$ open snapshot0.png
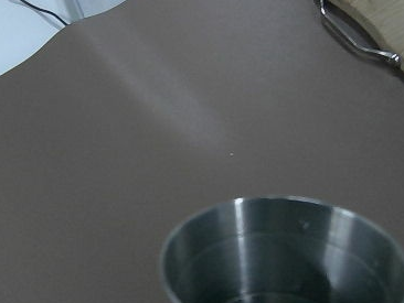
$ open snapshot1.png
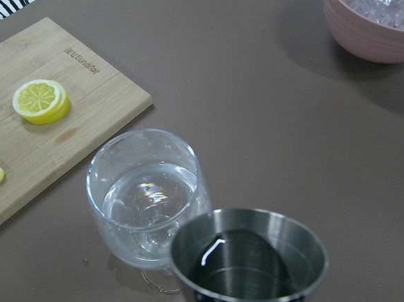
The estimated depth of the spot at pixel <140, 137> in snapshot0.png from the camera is 18.0 inches.
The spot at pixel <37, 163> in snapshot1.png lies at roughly 15.2 inches from the camera.
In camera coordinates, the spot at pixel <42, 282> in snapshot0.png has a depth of 16.4 inches.
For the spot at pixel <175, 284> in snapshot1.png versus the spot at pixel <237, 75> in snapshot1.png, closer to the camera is the spot at pixel <175, 284> in snapshot1.png.
